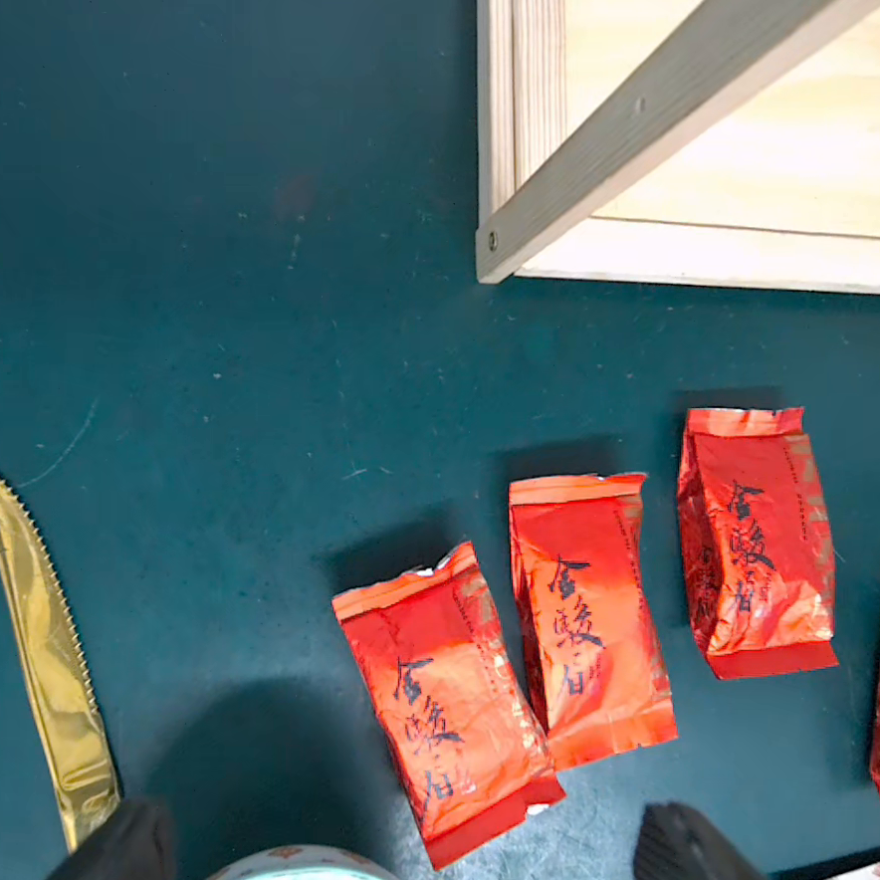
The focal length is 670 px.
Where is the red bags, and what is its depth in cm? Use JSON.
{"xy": [444, 705], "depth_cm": 23.1}
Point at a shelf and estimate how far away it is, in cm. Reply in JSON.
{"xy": [807, 93], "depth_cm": 27.3}
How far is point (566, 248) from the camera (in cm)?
24.6
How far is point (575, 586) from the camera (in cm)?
24.9
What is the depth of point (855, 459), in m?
0.303
